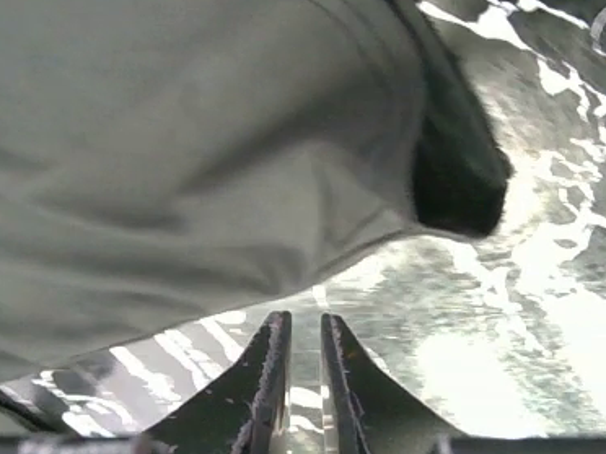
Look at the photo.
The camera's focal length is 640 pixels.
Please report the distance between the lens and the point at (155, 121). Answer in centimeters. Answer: Maybe 21 cm.
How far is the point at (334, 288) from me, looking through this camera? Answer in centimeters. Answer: About 24 cm.
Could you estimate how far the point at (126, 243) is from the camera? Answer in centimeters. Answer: 26 cm or so.
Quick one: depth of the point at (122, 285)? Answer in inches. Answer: 11 in.
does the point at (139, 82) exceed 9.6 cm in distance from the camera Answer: Yes
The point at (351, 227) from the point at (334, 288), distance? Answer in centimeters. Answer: Just about 3 cm.
